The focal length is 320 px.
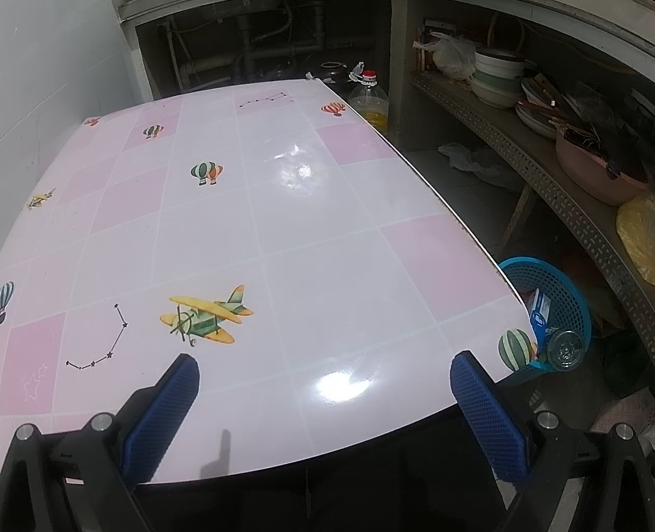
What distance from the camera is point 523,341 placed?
0.184 metres

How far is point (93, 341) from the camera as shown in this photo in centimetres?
19.1

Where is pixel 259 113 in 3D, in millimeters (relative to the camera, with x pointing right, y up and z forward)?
(-101, 229, 426)

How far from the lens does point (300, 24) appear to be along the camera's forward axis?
114.2 centimetres

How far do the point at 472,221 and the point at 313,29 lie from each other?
1.124 meters

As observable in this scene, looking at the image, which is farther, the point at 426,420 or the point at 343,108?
the point at 343,108

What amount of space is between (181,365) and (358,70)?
4.242 ft

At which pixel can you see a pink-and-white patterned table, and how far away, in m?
(273, 231), 0.259 m

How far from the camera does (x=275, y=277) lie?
0.228m

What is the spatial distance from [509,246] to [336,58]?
1.198 meters

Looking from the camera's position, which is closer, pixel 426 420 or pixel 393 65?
pixel 426 420

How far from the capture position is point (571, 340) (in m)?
0.377

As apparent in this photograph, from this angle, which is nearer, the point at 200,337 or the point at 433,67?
the point at 200,337

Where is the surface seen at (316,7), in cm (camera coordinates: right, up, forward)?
(-4.4, 115.0, 105.3)

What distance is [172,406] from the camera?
0.267ft

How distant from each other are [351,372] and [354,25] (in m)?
1.598

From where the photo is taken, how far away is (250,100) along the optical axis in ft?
1.535

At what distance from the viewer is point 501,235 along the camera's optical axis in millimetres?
887
